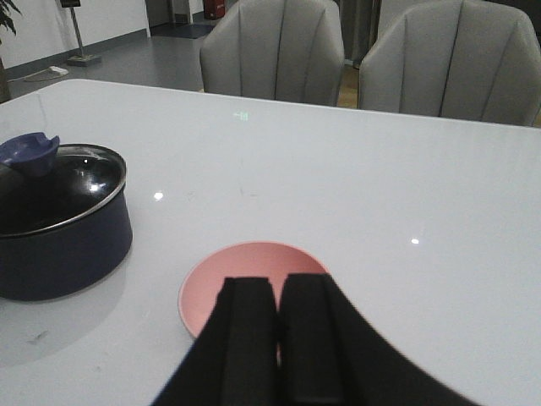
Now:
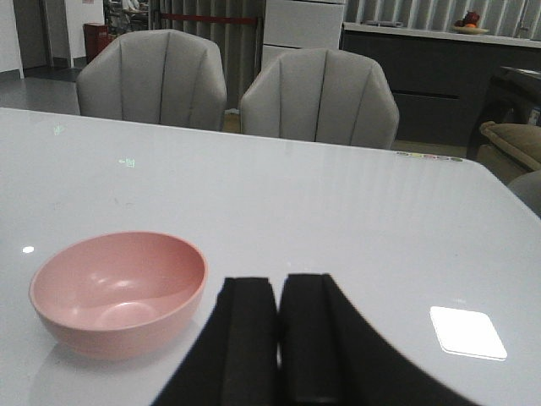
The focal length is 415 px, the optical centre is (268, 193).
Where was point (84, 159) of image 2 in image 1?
[210, 144]
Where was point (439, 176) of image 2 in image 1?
out of view
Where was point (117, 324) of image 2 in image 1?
hidden
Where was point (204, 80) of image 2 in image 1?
[321, 44]
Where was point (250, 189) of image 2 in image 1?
[371, 181]
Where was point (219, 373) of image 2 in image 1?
on the gripper
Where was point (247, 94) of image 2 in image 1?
[367, 56]
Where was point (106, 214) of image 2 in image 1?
[233, 207]
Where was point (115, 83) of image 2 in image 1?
[234, 51]
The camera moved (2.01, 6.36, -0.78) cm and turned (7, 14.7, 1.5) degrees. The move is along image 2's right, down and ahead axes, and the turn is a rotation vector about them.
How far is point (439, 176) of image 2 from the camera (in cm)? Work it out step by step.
Match in image 1: out of view, so can't triangulate
Depth by eye ≈ 78.5 cm
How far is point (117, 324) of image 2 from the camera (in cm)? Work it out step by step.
Match in image 1: hidden, so can't triangulate
Depth by eye ≈ 35.6 cm
